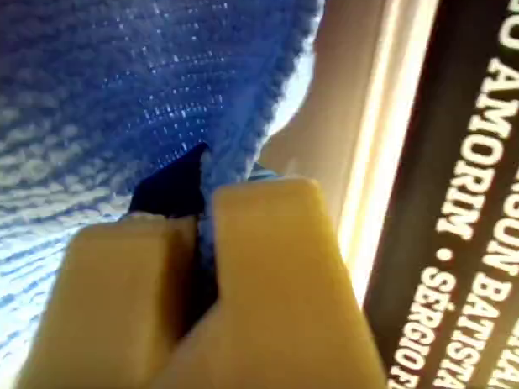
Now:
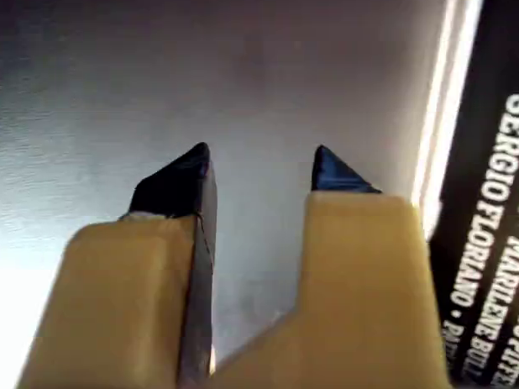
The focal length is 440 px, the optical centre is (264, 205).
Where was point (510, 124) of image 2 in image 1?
[426, 296]
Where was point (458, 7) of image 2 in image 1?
[364, 193]
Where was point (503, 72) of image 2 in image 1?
[420, 244]
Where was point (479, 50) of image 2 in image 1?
[396, 218]
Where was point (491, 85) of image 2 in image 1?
[408, 254]
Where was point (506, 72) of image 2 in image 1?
[423, 245]
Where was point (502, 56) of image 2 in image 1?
[419, 228]
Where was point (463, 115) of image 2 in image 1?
[379, 277]
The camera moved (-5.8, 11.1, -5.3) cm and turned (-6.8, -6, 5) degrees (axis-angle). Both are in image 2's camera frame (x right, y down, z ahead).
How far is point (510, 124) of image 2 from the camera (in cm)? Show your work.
In image 1: (426, 296)
Lens distortion: small
With the camera's turn undone = (426, 296) rotated by (6.8, 6, -5) degrees = (483, 229)
Parallax in y = 229 - 124 = 105 px
Pixels from centre = 229 - 205 = 24 px
Depth = (focal length * move down - pixels from centre * move ahead) / parallax = (440 * 11.1 - 24 * (-5.3)) / 105 = (4884 - (-127.2)) / 105 = 5011.2 / 105 = 47.7 cm
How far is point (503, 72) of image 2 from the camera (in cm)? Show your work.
In image 1: (420, 244)
Lens distortion: small
With the camera's turn undone = (420, 244) rotated by (6.8, 6, -5) degrees = (474, 176)
Parallax in y = 176 - 72 = 104 px
Pixels from centre = 176 - 205 = -29 px
Depth = (focal length * move down - pixels from centre * move ahead) / parallax = (440 * 11.1 - (-29) * (-5.3)) / 104 = (4884 - 153.7) / 104 = 4730.3 / 104 = 45.5 cm
